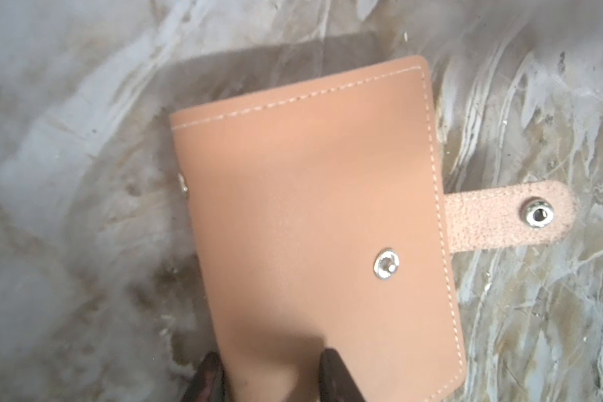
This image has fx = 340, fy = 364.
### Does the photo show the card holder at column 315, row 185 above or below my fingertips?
above

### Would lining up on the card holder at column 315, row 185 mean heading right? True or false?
true

